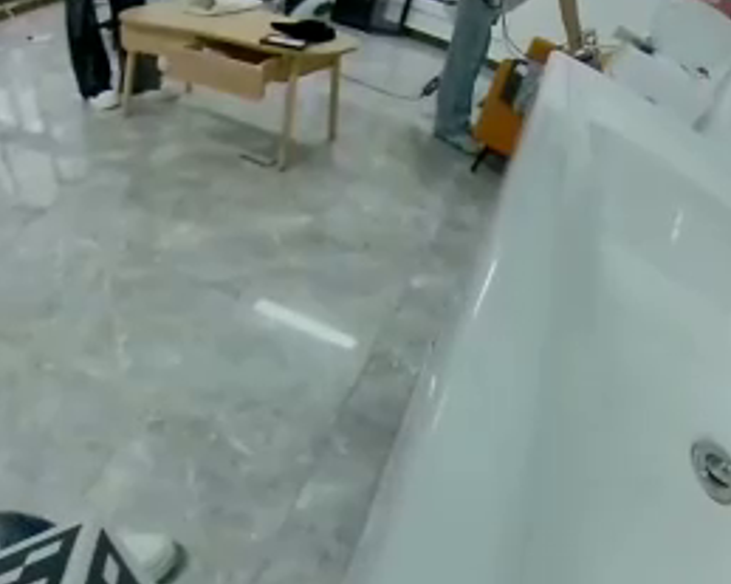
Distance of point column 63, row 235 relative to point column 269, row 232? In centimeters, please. 66.6
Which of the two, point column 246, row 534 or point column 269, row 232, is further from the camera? point column 269, row 232
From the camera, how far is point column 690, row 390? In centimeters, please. 33.9
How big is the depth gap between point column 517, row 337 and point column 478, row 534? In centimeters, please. 3.6
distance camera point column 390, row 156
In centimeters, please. 192.4
